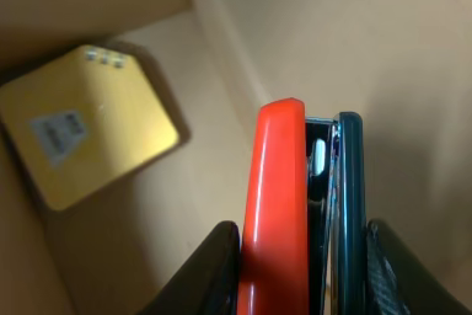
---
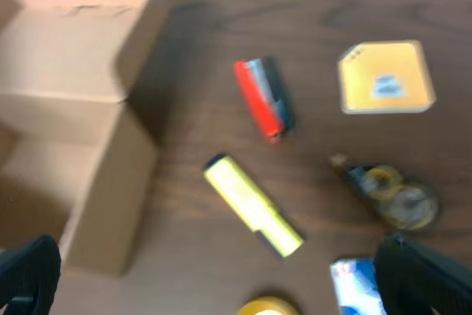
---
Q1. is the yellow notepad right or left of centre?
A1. right

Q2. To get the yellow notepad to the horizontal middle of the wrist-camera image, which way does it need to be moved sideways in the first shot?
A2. right

